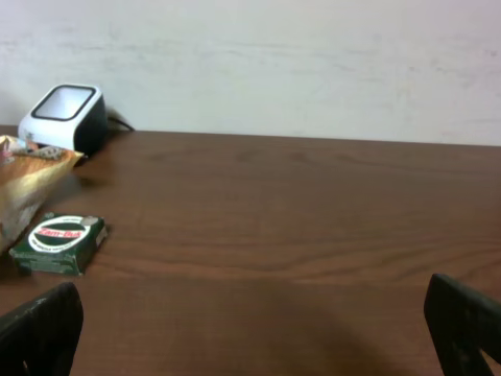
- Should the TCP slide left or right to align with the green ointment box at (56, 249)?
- Left.
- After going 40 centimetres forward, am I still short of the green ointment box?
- No.
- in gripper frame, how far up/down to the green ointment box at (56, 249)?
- Down by 11.2 centimetres.
